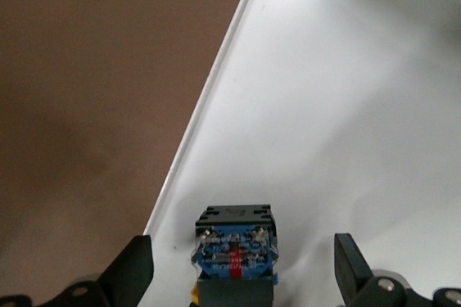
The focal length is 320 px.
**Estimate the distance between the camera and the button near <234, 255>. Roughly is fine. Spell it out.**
fourteen centimetres

